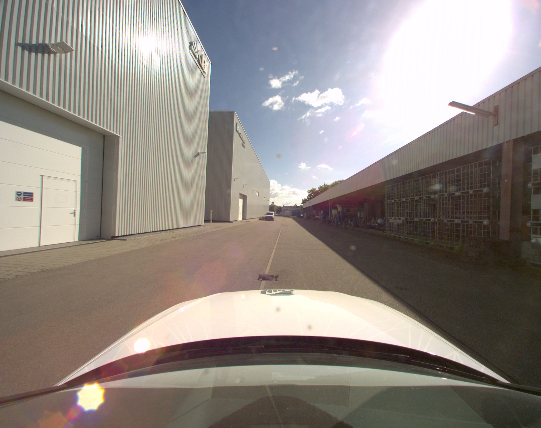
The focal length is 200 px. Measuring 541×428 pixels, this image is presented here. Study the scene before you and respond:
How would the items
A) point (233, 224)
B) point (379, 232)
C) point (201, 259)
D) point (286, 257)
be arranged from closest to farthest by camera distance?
point (201, 259) → point (286, 257) → point (379, 232) → point (233, 224)

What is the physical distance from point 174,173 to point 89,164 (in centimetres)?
506

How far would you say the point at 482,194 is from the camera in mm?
8318

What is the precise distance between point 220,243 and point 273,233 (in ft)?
22.7

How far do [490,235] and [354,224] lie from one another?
15.2 m

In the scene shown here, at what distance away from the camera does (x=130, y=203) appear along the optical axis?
9.38m

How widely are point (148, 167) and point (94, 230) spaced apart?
3879mm

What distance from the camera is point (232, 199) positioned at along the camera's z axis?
27277 millimetres

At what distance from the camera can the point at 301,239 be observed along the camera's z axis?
12.1 metres

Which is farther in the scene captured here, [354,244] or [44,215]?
[354,244]

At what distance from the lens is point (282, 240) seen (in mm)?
11665

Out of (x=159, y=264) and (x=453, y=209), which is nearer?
(x=159, y=264)

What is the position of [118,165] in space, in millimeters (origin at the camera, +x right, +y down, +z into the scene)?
(-6631, -1979, 8611)

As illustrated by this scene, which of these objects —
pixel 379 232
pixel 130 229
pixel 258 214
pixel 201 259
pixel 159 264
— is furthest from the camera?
pixel 258 214

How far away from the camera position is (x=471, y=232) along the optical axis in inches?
330

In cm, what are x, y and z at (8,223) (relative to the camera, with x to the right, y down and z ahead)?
(-756, 29, 576)

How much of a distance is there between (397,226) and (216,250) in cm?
1165

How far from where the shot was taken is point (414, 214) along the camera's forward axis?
1128 centimetres

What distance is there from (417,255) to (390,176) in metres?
8.08

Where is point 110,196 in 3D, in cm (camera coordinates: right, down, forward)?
(-702, -70, 865)

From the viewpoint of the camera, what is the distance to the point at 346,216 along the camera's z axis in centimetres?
3132

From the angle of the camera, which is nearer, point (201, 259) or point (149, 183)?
point (201, 259)

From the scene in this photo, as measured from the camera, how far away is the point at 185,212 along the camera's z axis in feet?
47.8
